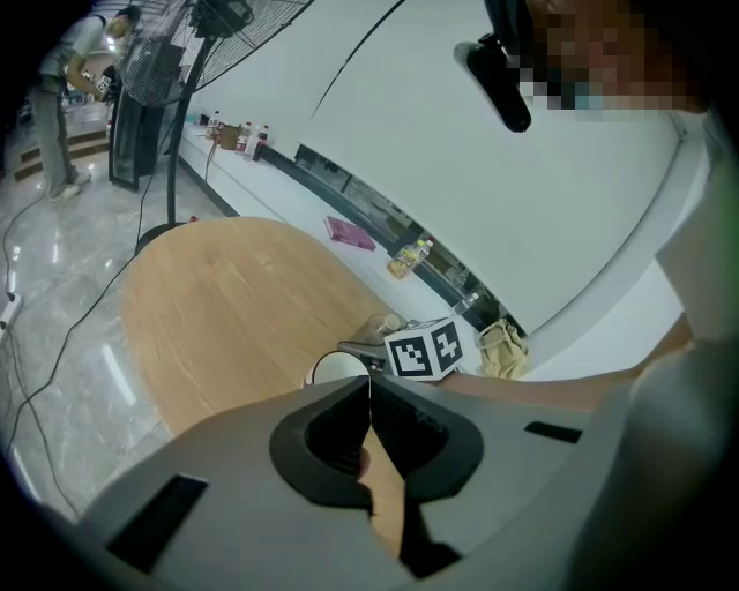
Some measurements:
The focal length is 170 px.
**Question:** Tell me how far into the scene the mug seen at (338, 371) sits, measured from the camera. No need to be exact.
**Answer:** Looks like 21 centimeters.

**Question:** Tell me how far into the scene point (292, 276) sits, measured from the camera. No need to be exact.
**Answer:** Looks like 37 centimeters.

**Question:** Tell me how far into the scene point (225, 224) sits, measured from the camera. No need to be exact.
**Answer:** Looks like 35 centimeters.

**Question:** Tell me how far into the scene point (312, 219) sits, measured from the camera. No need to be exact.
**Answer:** Looks like 77 centimeters.

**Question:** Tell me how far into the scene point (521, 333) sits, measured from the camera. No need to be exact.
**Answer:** Looks like 87 centimeters.

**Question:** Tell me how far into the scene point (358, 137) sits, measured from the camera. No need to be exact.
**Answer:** Looks like 67 centimeters.

